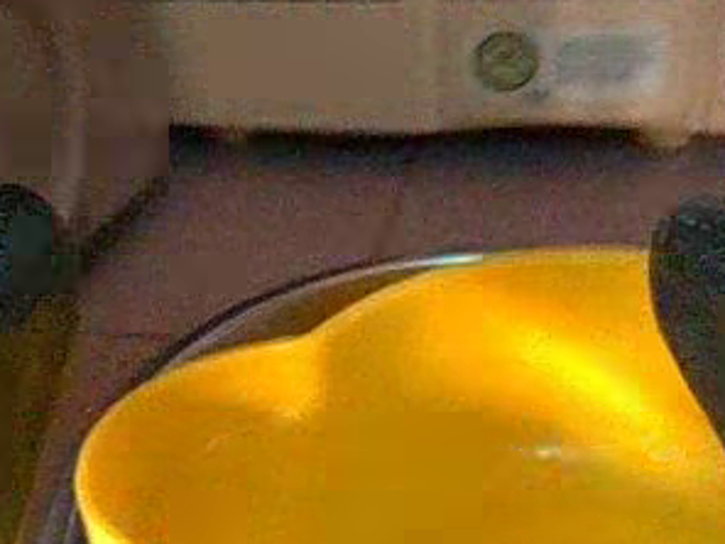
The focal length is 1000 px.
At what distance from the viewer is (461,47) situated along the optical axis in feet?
0.98

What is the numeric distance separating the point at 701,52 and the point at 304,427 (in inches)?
7.60

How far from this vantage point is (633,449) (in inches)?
6.89

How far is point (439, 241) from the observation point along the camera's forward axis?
0.29 metres

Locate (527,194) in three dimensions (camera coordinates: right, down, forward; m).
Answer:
(0.052, -0.025, 0.314)

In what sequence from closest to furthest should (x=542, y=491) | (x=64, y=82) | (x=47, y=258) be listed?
(x=47, y=258) → (x=542, y=491) → (x=64, y=82)

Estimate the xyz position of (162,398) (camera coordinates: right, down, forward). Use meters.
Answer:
(-0.029, 0.018, 0.145)

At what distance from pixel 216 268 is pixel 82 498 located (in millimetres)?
159

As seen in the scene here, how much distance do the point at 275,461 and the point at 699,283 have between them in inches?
3.14

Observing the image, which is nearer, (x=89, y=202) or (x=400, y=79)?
(x=89, y=202)

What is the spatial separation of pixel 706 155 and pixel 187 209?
0.17m

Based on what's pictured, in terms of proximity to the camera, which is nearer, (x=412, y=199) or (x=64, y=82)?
(x=64, y=82)

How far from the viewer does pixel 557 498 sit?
0.562ft

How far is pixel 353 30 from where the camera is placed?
300 mm

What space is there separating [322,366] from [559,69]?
0.561 ft

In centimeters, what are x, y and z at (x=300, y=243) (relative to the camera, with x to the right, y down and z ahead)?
(-1.8, -0.9, 29.2)

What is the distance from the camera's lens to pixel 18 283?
8.5 cm

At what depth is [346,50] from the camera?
30.4 centimetres

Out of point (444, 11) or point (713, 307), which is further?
point (444, 11)

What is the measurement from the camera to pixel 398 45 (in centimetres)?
30.1

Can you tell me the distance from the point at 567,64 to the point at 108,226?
14.6 cm

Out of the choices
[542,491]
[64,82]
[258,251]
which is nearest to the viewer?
[542,491]

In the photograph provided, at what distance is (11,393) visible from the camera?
0.272 feet
